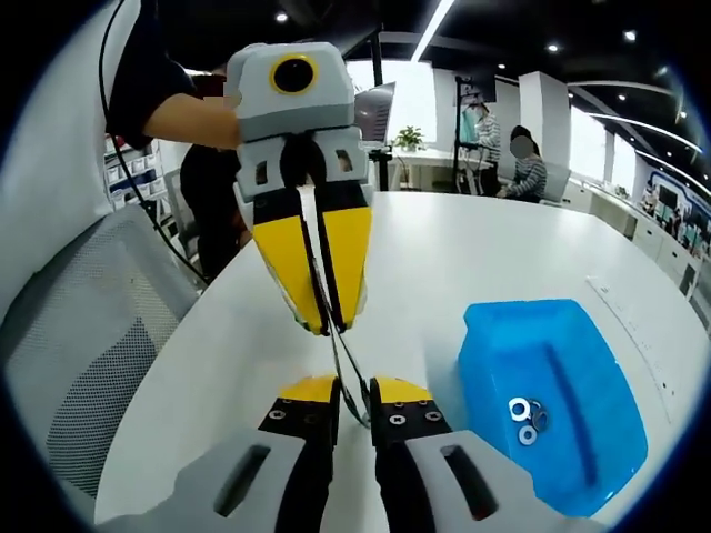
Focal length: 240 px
Determine whether the surface at (460, 98) or the surface at (452, 383) is closer to the camera.
The surface at (452, 383)
what depth is the surface at (511, 159) at
2.889 metres
Does the surface at (522, 419) lie beyond 0.22 metres of the camera? Answer yes or no.
No
Give the 3D distance separating the surface at (460, 98) and the surface at (529, 217).
1.514 metres
